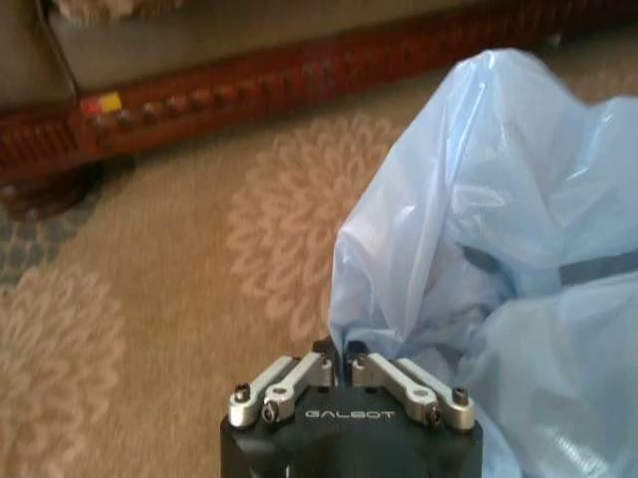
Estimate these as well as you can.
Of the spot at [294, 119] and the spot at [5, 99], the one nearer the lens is the spot at [5, 99].
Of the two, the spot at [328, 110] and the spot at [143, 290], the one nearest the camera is the spot at [143, 290].
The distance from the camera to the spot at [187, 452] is 38.6 cm.
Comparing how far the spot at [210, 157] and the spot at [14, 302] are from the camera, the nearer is the spot at [14, 302].
